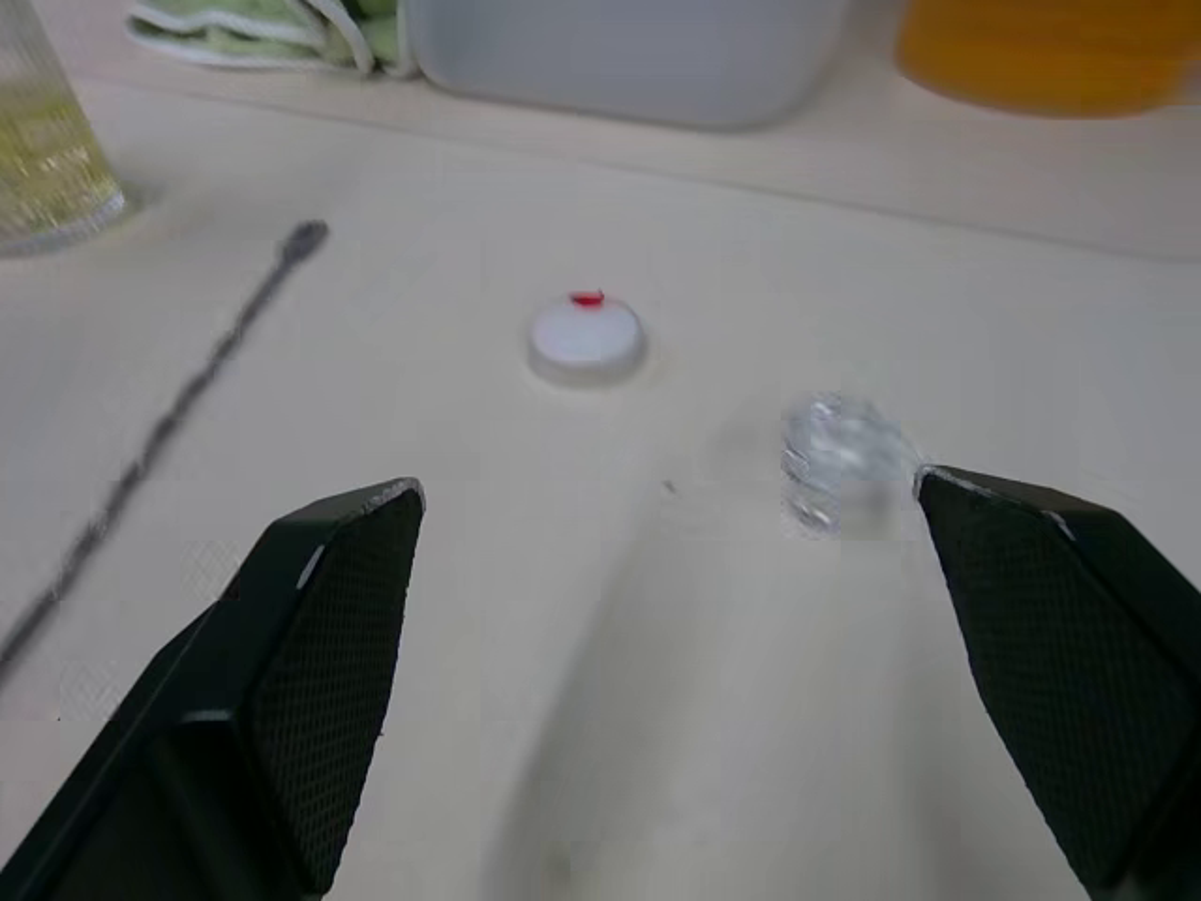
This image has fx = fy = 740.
| object width the cap | 1.6 inches |
| camera-to-cap distance | 9.7 inches |
